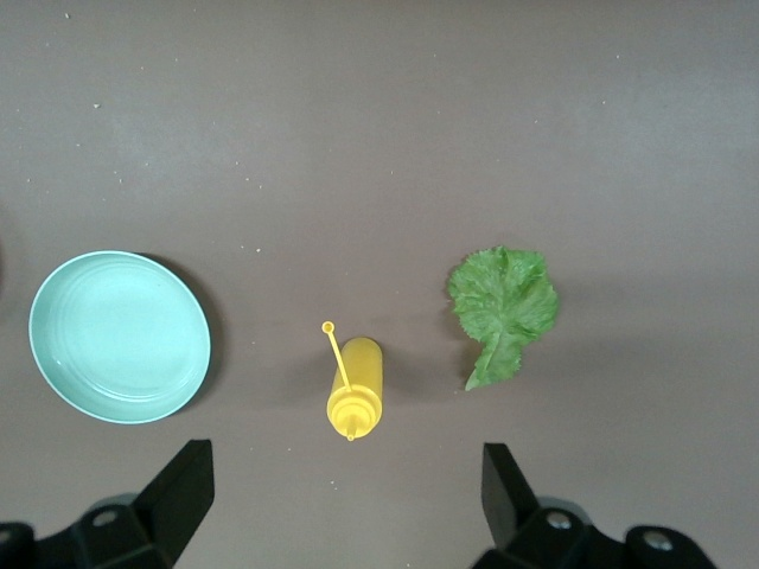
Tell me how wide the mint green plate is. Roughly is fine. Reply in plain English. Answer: About 199 mm across.
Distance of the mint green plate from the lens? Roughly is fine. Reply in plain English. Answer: It's roughly 520 mm from the lens.
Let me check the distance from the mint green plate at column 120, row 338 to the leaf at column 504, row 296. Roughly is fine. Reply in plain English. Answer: Just about 436 mm.
